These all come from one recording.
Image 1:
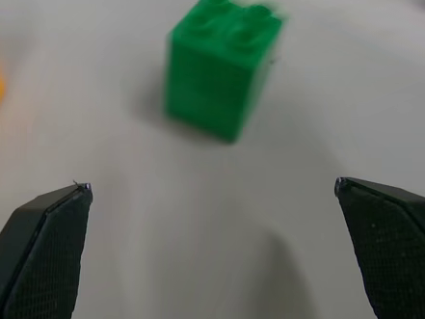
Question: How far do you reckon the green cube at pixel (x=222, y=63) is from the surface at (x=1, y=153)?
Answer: 90 mm

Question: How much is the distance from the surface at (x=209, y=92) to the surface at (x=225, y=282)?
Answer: 65 mm

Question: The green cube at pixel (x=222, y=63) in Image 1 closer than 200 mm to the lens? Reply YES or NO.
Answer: YES

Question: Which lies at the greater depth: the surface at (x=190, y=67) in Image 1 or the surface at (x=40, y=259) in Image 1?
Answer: the surface at (x=190, y=67) in Image 1

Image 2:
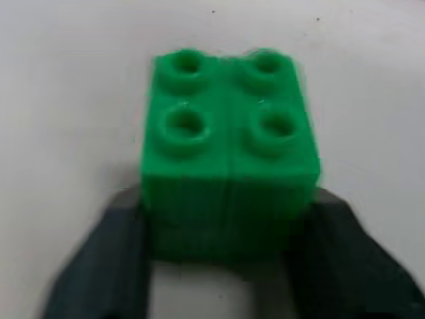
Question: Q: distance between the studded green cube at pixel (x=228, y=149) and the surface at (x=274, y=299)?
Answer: 38 mm

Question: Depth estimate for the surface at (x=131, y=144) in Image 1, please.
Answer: 147 mm

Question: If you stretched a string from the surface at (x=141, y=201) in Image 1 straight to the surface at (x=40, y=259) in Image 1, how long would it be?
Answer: 68 mm

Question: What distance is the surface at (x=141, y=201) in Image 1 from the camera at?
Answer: 132 mm

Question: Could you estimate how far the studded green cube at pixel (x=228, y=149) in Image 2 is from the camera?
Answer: 75 mm

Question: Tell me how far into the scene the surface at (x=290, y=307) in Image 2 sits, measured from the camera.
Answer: 87 mm

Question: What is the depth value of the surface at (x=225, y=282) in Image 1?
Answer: 117 mm

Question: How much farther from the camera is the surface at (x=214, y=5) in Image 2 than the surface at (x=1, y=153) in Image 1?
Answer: 34 mm

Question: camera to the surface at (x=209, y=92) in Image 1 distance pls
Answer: 137 mm

